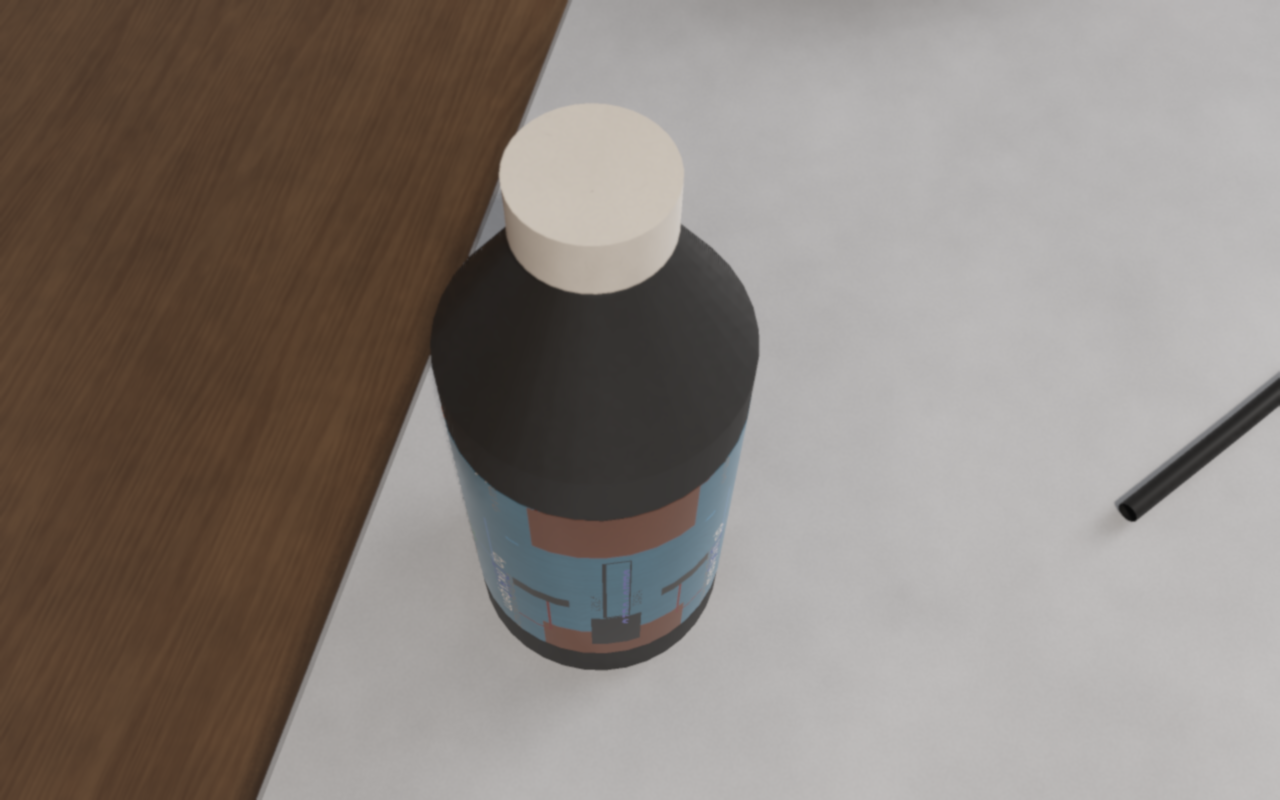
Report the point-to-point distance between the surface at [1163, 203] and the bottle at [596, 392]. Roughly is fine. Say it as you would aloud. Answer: eleven inches
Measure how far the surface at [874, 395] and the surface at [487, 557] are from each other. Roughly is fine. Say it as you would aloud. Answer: five inches
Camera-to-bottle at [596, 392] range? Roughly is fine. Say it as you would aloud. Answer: eight inches
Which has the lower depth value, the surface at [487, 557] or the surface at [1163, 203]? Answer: the surface at [487, 557]
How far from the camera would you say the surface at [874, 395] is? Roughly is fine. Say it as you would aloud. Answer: fourteen inches
